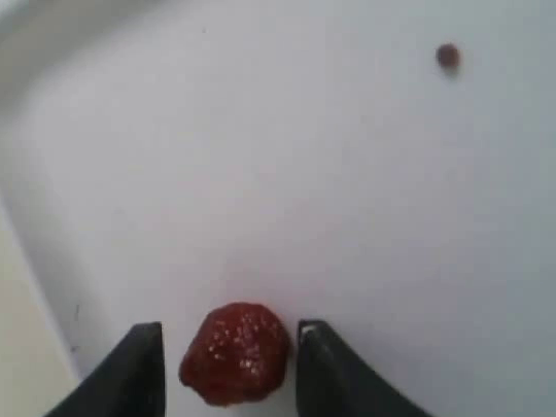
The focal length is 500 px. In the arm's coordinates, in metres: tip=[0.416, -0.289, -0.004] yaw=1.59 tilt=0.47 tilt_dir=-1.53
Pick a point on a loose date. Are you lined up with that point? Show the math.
Loose date: at (236, 353)
Going straight down, the gripper lands at: (235, 355)
Gap right in the picture ~ 0.000 m
Gap up in the picture ~ 0.000 m
Picture right, in the arm's axes = (cos(yaw), sin(yaw)) = (cos(1.59), sin(1.59)) = (-0.019, 1.000)
Picture up, in the arm's axes = (-sin(yaw), cos(yaw)) = (-1.000, -0.019)
Move = gap right * picture right + gap up * picture up = 0.000 * (-0.019, 1.000) + 0.000 * (-1.000, -0.019) = (0.000, 0.000) m
Goal = tip + move = (0.416, -0.289) + (0.000, 0.000) = (0.416, -0.289) m
Distance to move = sqrt(0.000**2 + 0.000**2) = 0.000 m
Lined up (within 0.02 m)? 0.000 < 0.02, so yes
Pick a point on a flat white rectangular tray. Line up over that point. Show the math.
Flat white rectangular tray: at (154, 154)
Going straight down, the gripper lands at: (235, 355)
Gap right in the picture ~ -0.030 m
Gap up in the picture ~ 0.043 m
Picture right, in the arm's axes = (cos(yaw), sin(yaw)) = (cos(1.59), sin(1.59)) = (-0.019, 1.000)
Picture up, in the arm's axes = (-sin(yaw), cos(yaw)) = (-1.000, -0.019)
Move = gap right * picture right + gap up * picture up = -0.030 * (-0.019, 1.000) + 0.043 * (-1.000, -0.019) = (-0.042, -0.031) m
Goal = tip + move = (0.416, -0.289) + (-0.042, -0.031) = (0.374, -0.320) m
Distance to move = sqrt((-0.042)**2 + (-0.031)**2) = 0.052 m
Already lined up (within 0.02 m)? 0.052 >= 0.02, so no
